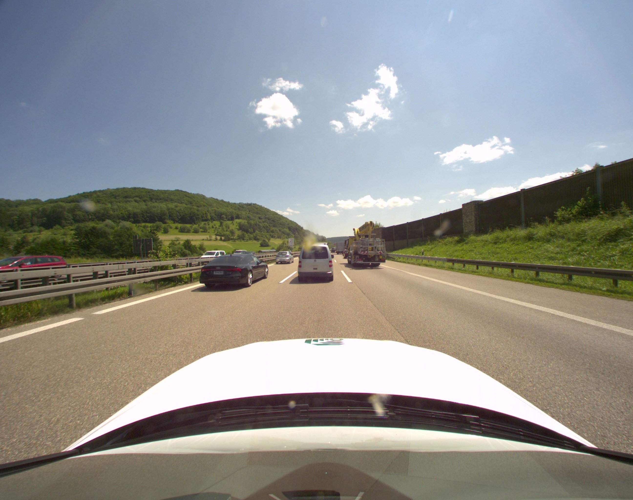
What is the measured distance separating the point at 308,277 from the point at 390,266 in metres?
11.5

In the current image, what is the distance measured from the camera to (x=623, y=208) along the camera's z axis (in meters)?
12.3

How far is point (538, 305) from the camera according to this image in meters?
6.05

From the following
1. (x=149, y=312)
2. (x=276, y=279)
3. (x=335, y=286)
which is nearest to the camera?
(x=149, y=312)

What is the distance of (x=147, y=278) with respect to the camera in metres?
9.30

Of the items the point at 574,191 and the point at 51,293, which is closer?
the point at 51,293

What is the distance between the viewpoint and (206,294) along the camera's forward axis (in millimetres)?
8545

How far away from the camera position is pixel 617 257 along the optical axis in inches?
396

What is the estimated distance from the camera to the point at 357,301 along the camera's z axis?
691cm

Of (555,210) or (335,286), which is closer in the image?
(335,286)

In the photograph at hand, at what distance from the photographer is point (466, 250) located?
2110 centimetres

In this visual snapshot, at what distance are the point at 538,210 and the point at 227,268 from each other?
21274 millimetres

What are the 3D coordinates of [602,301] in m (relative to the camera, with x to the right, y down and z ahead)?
(7.54, 1.39, 6.33)

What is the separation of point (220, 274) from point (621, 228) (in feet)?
57.9

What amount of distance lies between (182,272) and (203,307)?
6412 millimetres

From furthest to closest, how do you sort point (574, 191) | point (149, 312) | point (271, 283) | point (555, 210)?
point (555, 210)
point (574, 191)
point (271, 283)
point (149, 312)

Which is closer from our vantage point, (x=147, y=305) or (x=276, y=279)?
(x=147, y=305)

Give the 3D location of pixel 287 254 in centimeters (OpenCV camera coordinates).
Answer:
(-363, 63, 2577)

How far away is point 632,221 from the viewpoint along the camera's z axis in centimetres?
1050

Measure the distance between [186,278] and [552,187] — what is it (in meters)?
24.0

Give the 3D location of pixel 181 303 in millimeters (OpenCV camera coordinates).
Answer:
(-4176, 1625, 7085)

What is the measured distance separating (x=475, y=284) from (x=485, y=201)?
1702 cm

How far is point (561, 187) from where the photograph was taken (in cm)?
1550
